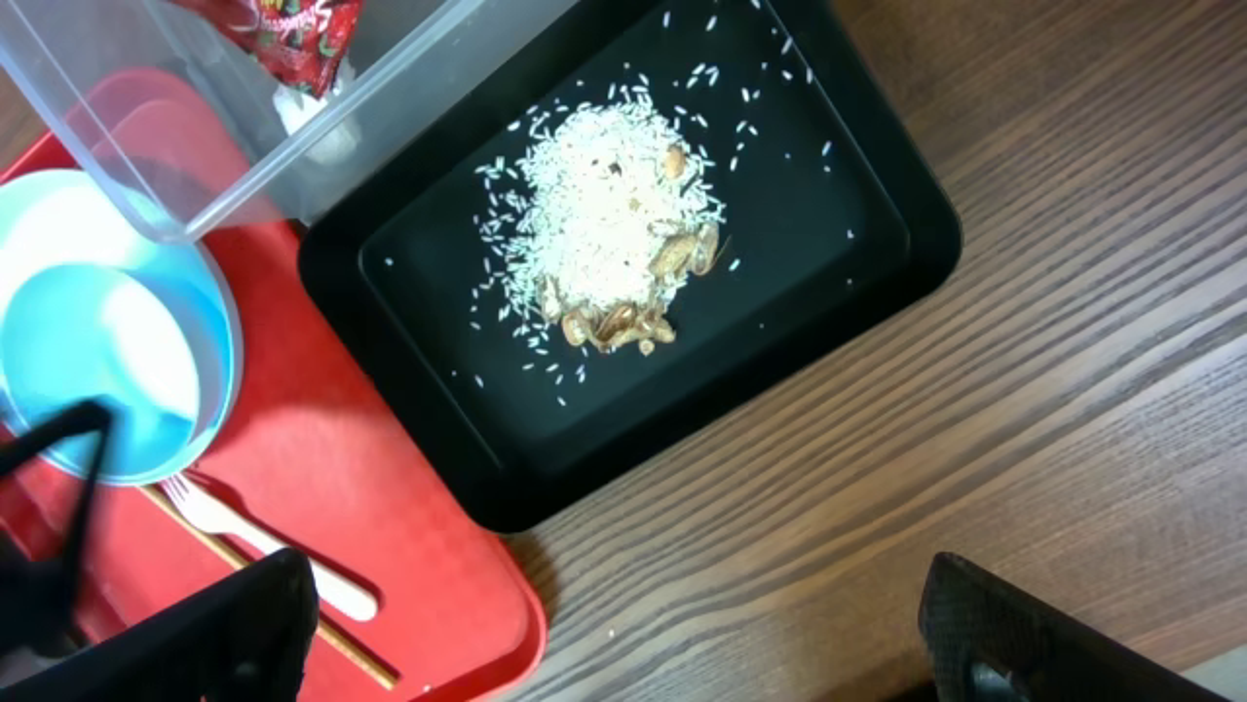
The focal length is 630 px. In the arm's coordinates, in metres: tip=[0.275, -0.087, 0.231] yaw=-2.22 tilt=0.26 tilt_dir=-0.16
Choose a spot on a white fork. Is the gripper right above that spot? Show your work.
White fork: at (209, 515)
Where the gripper would land: (679, 328)
Gap right in the image ≈ -0.288 m
Gap up in the image ≈ -0.125 m
Image right, in the arm's axes = (cos(yaw), sin(yaw)) = (cos(-2.22), sin(-2.22)) = (-0.605, -0.797)
Image up, in the arm's axes = (-sin(yaw), cos(yaw)) = (0.797, -0.605)
Move = gap right × image right + gap up × image up = -0.288 × (-0.605, -0.797) + (-0.125) × (0.797, -0.605) = (0.075, 0.305) m
Target = tip + move = (0.275, -0.087) + (0.075, 0.305) = (0.350, 0.218) m
Length of the move = √(0.075² + 0.305²) = 0.314 m
Lined up (within 0.02 m)? 0.314 ≥ 0.02, so no
